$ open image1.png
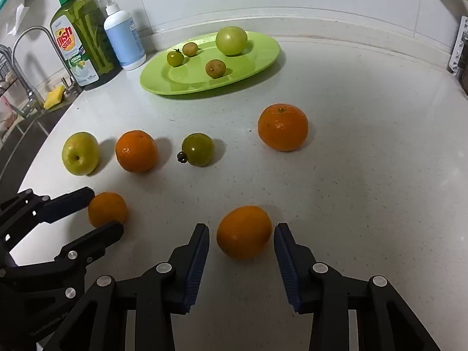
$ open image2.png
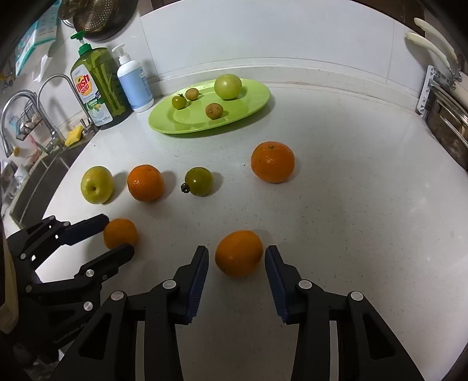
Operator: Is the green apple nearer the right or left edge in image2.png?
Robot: left
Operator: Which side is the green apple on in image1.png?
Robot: left
